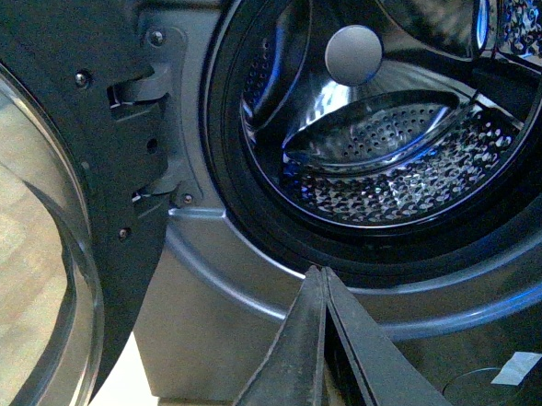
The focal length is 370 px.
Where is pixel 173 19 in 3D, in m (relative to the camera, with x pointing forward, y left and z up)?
(0.277, 0.073, 0.136)

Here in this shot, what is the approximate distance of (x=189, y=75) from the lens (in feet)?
0.974

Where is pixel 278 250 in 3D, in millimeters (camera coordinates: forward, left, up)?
(399, -8, -52)

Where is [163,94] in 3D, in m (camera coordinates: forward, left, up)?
(0.291, 0.084, 0.085)

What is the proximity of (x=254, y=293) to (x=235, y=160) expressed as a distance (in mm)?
161

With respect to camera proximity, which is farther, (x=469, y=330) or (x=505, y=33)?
(x=505, y=33)

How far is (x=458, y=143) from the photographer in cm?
73.3

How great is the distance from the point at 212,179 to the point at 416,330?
29.9cm

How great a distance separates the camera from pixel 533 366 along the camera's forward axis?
0.460m

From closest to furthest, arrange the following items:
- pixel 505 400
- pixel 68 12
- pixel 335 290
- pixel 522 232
pixel 335 290, pixel 68 12, pixel 522 232, pixel 505 400

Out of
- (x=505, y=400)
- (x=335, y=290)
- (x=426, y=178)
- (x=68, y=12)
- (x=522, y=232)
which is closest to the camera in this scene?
(x=335, y=290)

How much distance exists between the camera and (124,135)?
0.259m

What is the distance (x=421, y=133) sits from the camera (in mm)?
794

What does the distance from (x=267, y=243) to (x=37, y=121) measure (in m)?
0.249

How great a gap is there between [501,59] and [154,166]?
658 millimetres

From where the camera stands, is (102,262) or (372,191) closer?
(102,262)

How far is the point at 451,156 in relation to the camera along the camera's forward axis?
0.736m

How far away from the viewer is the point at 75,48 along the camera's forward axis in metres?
0.207

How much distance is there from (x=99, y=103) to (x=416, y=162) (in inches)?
27.26

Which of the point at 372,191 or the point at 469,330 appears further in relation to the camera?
the point at 372,191

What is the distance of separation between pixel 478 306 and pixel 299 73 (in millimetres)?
529

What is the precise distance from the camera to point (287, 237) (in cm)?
39.3

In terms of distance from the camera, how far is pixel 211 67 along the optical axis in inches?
11.61
